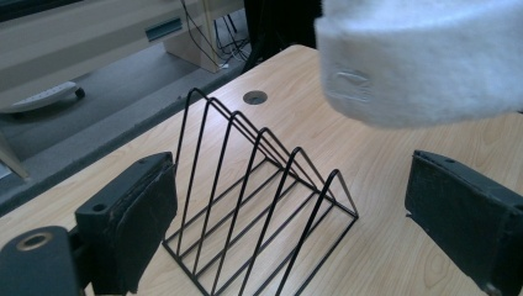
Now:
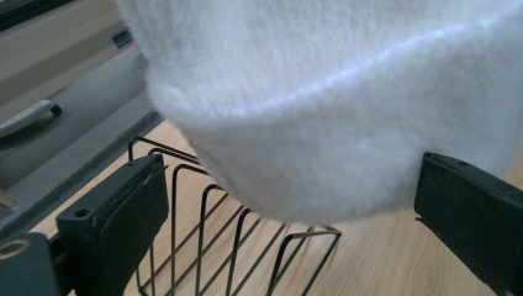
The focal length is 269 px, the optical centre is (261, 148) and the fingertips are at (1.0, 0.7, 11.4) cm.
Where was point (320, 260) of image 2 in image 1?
[340, 234]
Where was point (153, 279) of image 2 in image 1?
[182, 231]
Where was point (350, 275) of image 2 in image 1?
[365, 254]
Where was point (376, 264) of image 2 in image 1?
[391, 247]
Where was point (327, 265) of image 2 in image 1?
[345, 241]
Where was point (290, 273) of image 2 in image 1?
[319, 232]
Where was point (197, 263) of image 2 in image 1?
[234, 213]
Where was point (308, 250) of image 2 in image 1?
[334, 220]
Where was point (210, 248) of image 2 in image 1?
[250, 199]
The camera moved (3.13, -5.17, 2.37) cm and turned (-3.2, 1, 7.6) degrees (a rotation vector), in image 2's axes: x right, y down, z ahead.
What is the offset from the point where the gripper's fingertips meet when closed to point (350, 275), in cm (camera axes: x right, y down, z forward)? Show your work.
In image 1: (365, 254)
Lens distortion: small
Without the rotation = (365, 254) rotated by (3.2, -1, -7.6) degrees = (370, 223)
Shift in y = 223 - 275 = -52 px
Pixels from centre = 223 - 148 = 75 px
Depth = (focal length × move down - pixels from centre × move ahead) / shift = (269 × (-5.17) - 75 × 2.37) / (-52) = (-1390.73 - 177.75) / (-52) = -1568.48 / (-52) = 30.2 cm
Right of the camera ≈ 10.1 cm
Down from the camera ≈ 14.5 cm
From the fingertips = (right, down, depth) - fingertips = (10.1, 14.5, 30.2) - (1.0, 0.7, 11.4) = (9.1, 13.8, 18.8) cm
Between the fingers? no
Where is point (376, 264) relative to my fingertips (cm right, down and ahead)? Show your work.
In image 1: (391, 247)
Lens distortion: small
Without the rotation = (391, 247) rotated by (3.2, -1, -7.6) degrees = (394, 212)
Shift in y = 212 - 264 = -52 px
Pixels from centre = 212 - 148 = 64 px
Depth = (focal length × move down - pixels from centre × move ahead) / shift = (269 × (-5.17) - 64 × 2.37) / (-52) = (-1390.73 - 151.68) / (-52) = -1542.41 / (-52) = 29.7 cm
Right of the camera ≈ 12.8 cm
Down from the camera ≈ 12.9 cm
From the fingertips = (right, down, depth) - fingertips = (12.8, 12.9, 29.7) - (1.0, 0.7, 11.4) = (11.8, 12.2, 18.3) cm
Between the fingers? no
